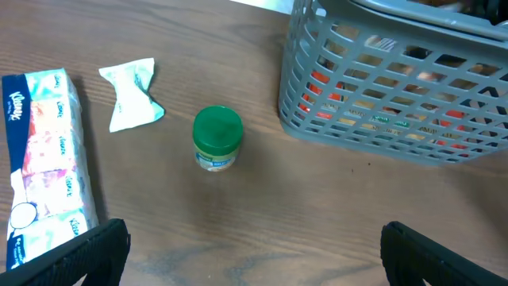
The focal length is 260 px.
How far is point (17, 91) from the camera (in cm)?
33.6
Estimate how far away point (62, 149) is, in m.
0.32
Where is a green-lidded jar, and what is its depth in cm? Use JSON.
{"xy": [217, 137], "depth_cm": 33.1}
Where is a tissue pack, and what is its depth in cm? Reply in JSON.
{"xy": [44, 159], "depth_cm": 30.4}
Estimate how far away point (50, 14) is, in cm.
48.0
